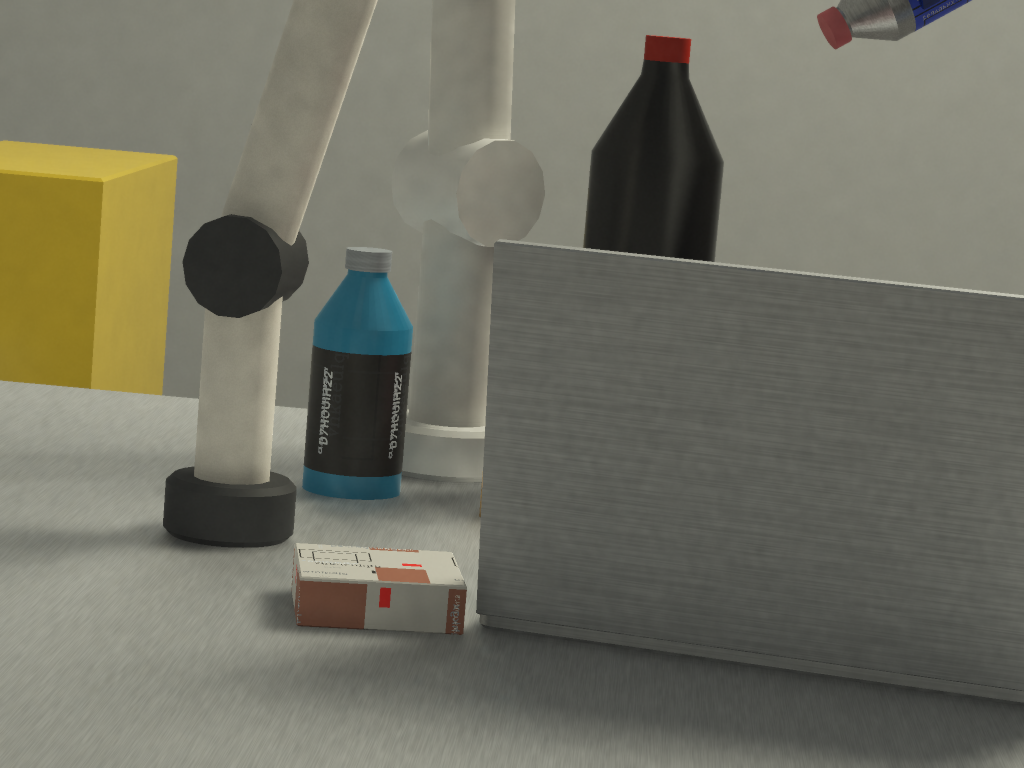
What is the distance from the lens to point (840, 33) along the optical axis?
2.040m

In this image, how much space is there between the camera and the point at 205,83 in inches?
200.49

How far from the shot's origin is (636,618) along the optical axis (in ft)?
4.580

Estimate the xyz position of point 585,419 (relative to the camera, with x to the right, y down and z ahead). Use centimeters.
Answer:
(3.8, 1.8, 137.6)

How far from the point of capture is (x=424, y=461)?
1.828 meters

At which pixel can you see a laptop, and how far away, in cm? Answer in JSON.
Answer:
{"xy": [756, 468], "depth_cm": 135.8}

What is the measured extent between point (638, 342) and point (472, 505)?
1.376 ft

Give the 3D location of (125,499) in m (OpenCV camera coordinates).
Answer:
(-0.241, 0.072, 1.681)

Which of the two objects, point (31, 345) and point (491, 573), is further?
point (31, 345)

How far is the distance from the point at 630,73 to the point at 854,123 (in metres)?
0.426

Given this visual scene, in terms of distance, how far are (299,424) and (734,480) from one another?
2.304 feet

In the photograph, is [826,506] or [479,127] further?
[479,127]

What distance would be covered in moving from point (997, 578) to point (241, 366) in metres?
0.470

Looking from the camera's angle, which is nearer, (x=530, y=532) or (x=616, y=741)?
(x=616, y=741)

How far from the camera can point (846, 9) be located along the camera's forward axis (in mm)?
2041

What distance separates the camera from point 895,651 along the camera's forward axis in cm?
136.4

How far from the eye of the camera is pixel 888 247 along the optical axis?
197.93 inches

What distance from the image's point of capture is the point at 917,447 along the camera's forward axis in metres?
1.334
